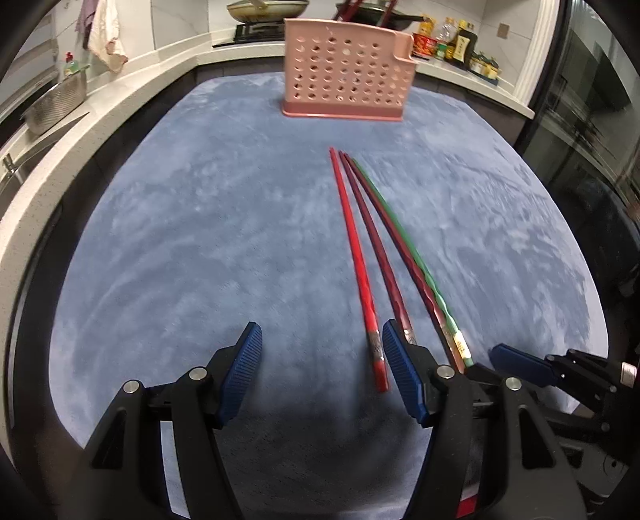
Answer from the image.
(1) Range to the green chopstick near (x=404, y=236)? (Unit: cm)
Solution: 19.7 cm.
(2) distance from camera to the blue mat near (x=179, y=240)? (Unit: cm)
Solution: 17.9 cm from the camera.
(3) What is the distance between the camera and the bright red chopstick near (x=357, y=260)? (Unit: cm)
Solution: 17.9 cm or so.
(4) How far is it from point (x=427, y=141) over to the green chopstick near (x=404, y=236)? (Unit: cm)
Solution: Roughly 19.9 cm.
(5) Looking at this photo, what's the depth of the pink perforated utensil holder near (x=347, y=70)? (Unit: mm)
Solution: The pink perforated utensil holder near (x=347, y=70) sits about 247 mm away.
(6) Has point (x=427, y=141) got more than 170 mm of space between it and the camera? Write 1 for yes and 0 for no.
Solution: 1
